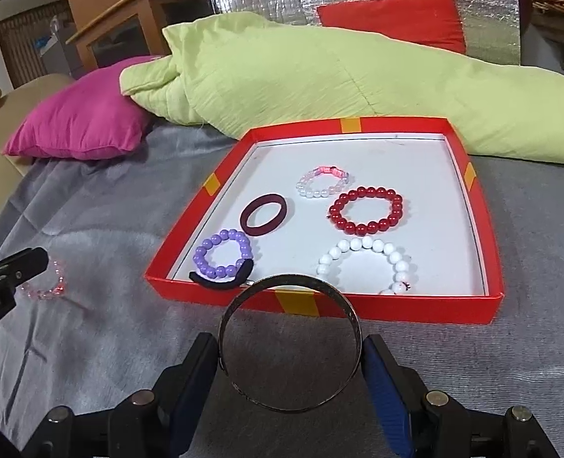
<question>Please tell me the depth of the spot at pixel <485, 309> as seen from the camera. Round it.</question>
<answer>Around 15cm</answer>
<question>Distance of the pink pillow located at <83, 118> from the lens? Round it.</question>
<answer>Around 51cm</answer>
<question>Would you say the light green quilt located at <330, 78> is behind the red cushion located at <395, 19>, depth-wise, from the camera's view?</question>
<answer>No</answer>
<question>How far away from the viewer does the spot at pixel <471, 223> sit? Round it.</question>
<answer>Around 22cm</answer>
<question>camera to the spot at pixel <39, 289> distance pls
Round it.</question>
<answer>Around 20cm</answer>
